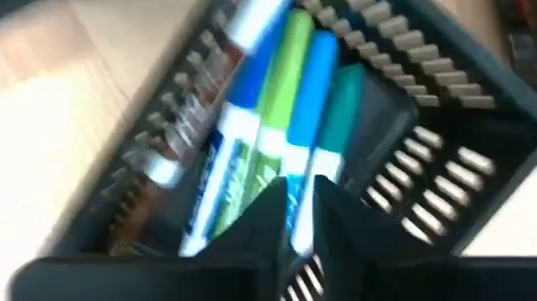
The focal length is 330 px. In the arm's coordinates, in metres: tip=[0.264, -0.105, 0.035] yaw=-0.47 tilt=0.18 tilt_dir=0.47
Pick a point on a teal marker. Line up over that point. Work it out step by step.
Teal marker: at (340, 114)
Going straight down, the gripper lands at: (286, 168)
Gap right in the picture ≈ 0.022 m
Gap up in the picture ≈ 0.020 m
Picture right, in the arm's axes = (cos(yaw), sin(yaw)) = (cos(-0.47), sin(-0.47)) = (0.892, -0.453)
Picture up, in the arm's axes = (-sin(yaw), cos(yaw)) = (0.453, 0.892)
Move = gap right · picture right + gap up · picture up = 0.022 · (0.892, -0.453) + 0.020 · (0.453, 0.892) = (0.029, 0.008) m
Goal = tip + move = (0.264, -0.105) + (0.029, 0.008) = (0.293, -0.097) m
Distance to move = √(0.029² + 0.008²) = 0.030 m
Lined up before moving (within 0.02 m)? 0.030 ≥ 0.02, so no
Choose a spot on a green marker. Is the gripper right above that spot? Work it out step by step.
Green marker: at (257, 170)
Going straight down, the gripper lands at: (286, 168)
Gap right in the picture ≈ -0.012 m
Gap up in the picture ≈ -0.001 m
Picture right, in the arm's axes = (cos(yaw), sin(yaw)) = (cos(-0.47), sin(-0.47)) = (0.892, -0.453)
Picture up, in the arm's axes = (-sin(yaw), cos(yaw)) = (0.453, 0.892)
Move = gap right · picture right + gap up · picture up = -0.012 · (0.892, -0.453) + (-0.001) · (0.453, 0.892) = (-0.011, 0.005) m
Goal = tip + move = (0.264, -0.105) + (-0.011, 0.005) = (0.253, -0.100) m
Distance to move = √((-0.011)² + 0.005²) = 0.012 m
Lined up (within 0.02 m)? 0.012 < 0.02, so yes
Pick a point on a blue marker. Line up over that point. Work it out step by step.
Blue marker: at (320, 65)
Going straight down, the gripper lands at: (286, 168)
Gap right in the picture ≈ 0.012 m
Gap up in the picture ≈ 0.040 m
Picture right, in the arm's axes = (cos(yaw), sin(yaw)) = (cos(-0.47), sin(-0.47)) = (0.892, -0.453)
Picture up, in the arm's axes = (-sin(yaw), cos(yaw)) = (0.453, 0.892)
Move = gap right · picture right + gap up · picture up = 0.012 · (0.892, -0.453) + 0.040 · (0.453, 0.892) = (0.029, 0.030) m
Goal = tip + move = (0.264, -0.105) + (0.029, 0.030) = (0.293, -0.075) m
Distance to move = √(0.029² + 0.030²) = 0.042 m
Lined up before moving (within 0.02 m)? 0.042 ≥ 0.02, so no
